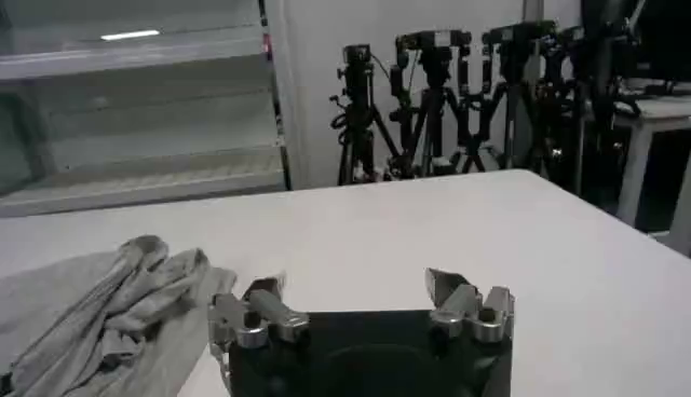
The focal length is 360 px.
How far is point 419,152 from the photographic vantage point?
125.1 centimetres

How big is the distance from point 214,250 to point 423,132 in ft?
3.07

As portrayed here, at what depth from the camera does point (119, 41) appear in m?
1.26

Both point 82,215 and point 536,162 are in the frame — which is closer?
point 82,215

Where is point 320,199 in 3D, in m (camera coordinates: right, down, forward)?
(-0.052, -0.011, 0.634)

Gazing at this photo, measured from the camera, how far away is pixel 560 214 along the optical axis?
0.49 metres

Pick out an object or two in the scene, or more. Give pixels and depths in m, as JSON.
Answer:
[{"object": "shirt", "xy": [104, 307], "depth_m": 0.341}]

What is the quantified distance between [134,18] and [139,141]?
43.1 centimetres

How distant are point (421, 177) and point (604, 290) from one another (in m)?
0.90

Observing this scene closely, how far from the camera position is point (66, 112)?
1296 millimetres

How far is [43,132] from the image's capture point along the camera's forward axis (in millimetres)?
1308

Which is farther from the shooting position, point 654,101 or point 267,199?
point 654,101

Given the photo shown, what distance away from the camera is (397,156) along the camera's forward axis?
120.4 centimetres

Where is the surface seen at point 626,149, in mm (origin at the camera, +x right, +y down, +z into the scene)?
(939, -190, 1199)

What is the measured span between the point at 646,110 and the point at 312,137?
121.5cm

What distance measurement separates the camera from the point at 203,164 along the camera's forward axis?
1.25 meters

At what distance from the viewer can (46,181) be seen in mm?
1258

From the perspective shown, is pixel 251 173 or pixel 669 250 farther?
pixel 251 173
